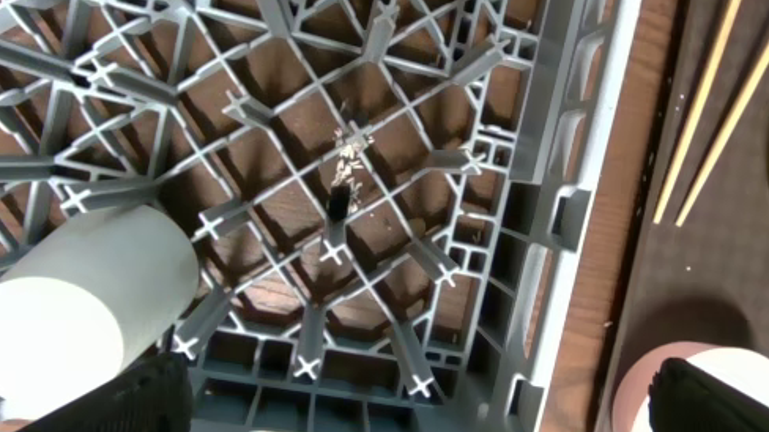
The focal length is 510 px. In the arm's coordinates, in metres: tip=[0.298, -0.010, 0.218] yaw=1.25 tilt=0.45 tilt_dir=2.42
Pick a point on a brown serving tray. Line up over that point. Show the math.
Brown serving tray: at (728, 289)
Where the gripper would land: (353, 239)
Offset right in the image ≈ 0.266 m
Offset up in the image ≈ -0.038 m
Image right, in the arm's axes = (cos(yaw), sin(yaw)) = (cos(1.25), sin(1.25)) = (0.315, 0.949)
Image up, in the arm's axes = (-sin(yaw), cos(yaw)) = (-0.949, 0.315)
Move = offset right × image right + offset up × image up = 0.266 × (0.315, 0.949) + (-0.038) × (-0.949, 0.315) = (0.120, 0.240) m
New position = tip + move = (0.298, -0.010) + (0.120, 0.240) = (0.418, 0.230) m
Length of the move = √(0.120² + 0.240²) = 0.268 m
Lined up before the move (within 0.02 m)? 0.268 ≥ 0.02, so no
